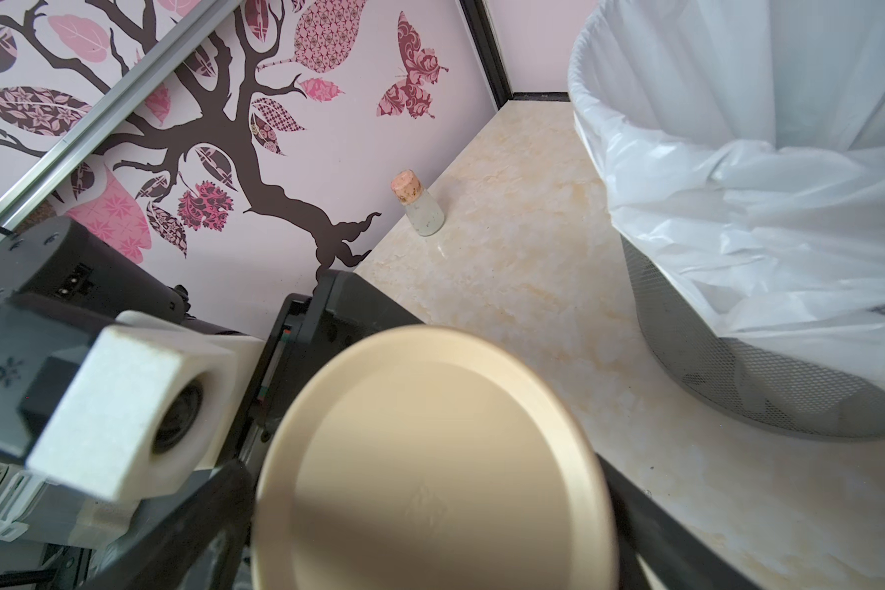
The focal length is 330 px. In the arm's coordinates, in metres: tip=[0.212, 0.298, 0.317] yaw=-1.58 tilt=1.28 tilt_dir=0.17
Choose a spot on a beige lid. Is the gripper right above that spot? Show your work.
Beige lid: at (401, 423)
Where the gripper would land: (593, 584)
Error right in the image ≈ 0.006 m (measured in the arm's xy plane; from this camera angle, the point appears left of the landing spot)
Error up in the image ≈ 0.006 m
Image right, in the arm's axes = (cos(yaw), sin(yaw)) = (cos(-1.58), sin(-1.58)) = (-0.009, -1.000)
Image up, in the arm's axes = (-sin(yaw), cos(yaw)) = (1.000, -0.009)
Move = error right × image right + error up × image up = 0.006 × (-0.009, -1.000) + 0.006 × (1.000, -0.009) = (0.006, -0.006) m
Target = tip + move = (0.212, 0.298) + (0.006, -0.006) = (0.218, 0.292) m
Distance to move = √(0.006² + (-0.006)²) = 0.008 m
Lined up (within 0.02 m)? 0.008 < 0.02, so yes
